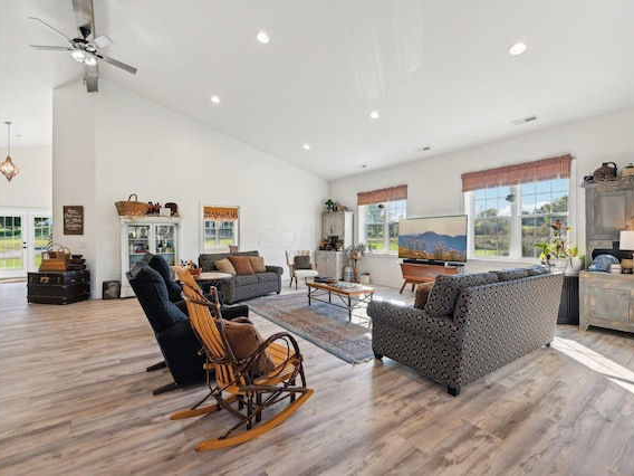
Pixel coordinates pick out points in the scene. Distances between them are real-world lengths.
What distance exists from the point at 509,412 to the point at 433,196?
476 centimetres

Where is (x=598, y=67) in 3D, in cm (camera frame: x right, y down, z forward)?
(309, -187, 341)

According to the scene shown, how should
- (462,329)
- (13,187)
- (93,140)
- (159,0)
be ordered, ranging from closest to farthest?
1. (462,329)
2. (159,0)
3. (93,140)
4. (13,187)

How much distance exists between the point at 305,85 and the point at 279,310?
349cm

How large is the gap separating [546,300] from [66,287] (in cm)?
701

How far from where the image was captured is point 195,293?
6.14 feet

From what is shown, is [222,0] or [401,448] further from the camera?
[222,0]

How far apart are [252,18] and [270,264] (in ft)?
17.9

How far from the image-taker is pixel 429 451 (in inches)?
69.2

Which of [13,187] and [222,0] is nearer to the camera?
[222,0]

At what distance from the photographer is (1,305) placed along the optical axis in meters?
5.00

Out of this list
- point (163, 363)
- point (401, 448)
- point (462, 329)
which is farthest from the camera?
point (163, 363)

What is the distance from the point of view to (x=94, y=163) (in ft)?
18.4

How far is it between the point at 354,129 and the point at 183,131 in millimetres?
3758

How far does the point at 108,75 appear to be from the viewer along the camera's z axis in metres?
5.50

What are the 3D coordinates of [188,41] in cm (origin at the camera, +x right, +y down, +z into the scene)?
(-177, -268, 410)

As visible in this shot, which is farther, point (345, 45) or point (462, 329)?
point (345, 45)

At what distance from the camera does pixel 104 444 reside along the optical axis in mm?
1759

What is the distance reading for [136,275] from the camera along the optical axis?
2224 mm

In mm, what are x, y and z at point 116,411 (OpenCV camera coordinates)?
(-1413, 1222, 2091)

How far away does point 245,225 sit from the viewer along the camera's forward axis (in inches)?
291

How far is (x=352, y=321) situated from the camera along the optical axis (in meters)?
4.27

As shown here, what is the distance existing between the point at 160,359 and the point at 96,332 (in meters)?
1.43
